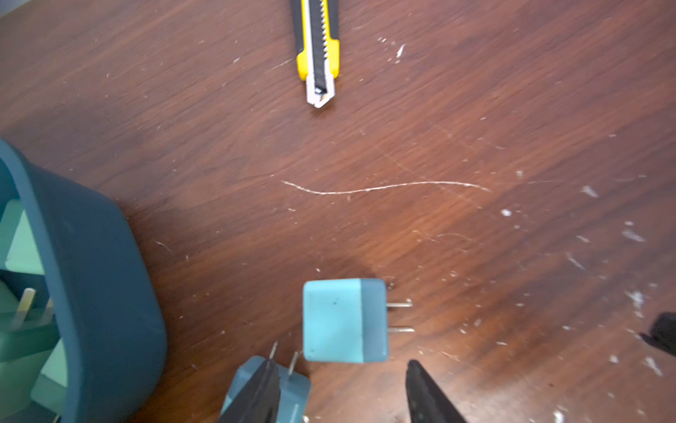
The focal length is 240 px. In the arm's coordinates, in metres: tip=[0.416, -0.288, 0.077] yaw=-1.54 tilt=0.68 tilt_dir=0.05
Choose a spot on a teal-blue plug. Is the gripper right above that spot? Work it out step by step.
Teal-blue plug: at (346, 329)
Going straight down, the gripper lands at: (339, 345)
Error right in the image ≈ 0.003 m
Error up in the image ≈ 0.007 m
Image right, in the arm's axes = (cos(yaw), sin(yaw)) = (cos(-1.54), sin(-1.54)) = (0.031, -1.000)
Image up, in the arm's axes = (-sin(yaw), cos(yaw)) = (1.000, 0.031)
Move = error right × image right + error up × image up = 0.003 × (0.031, -1.000) + 0.007 × (1.000, 0.031) = (0.007, -0.003) m
Target = tip + move = (0.416, -0.288) + (0.007, -0.003) = (0.423, -0.291) m
Length of the move = √(0.007² + (-0.003)²) = 0.008 m
Lined up (within 0.02 m)? 0.008 < 0.02, so yes
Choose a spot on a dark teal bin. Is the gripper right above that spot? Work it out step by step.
Dark teal bin: at (95, 279)
Going straight down, the gripper lands at: (339, 345)
Error right in the image ≈ -0.115 m
Error up in the image ≈ 0.032 m
Image right, in the arm's axes = (cos(yaw), sin(yaw)) = (cos(-1.54), sin(-1.54)) = (0.031, -1.000)
Image up, in the arm's axes = (-sin(yaw), cos(yaw)) = (1.000, 0.031)
Move = error right × image right + error up × image up = -0.115 × (0.031, -1.000) + 0.032 × (1.000, 0.031) = (0.028, 0.116) m
Target = tip + move = (0.416, -0.288) + (0.028, 0.116) = (0.444, -0.172) m
Length of the move = √(0.028² + 0.116²) = 0.119 m
Lined up (within 0.02 m)? 0.119 ≥ 0.02, so no
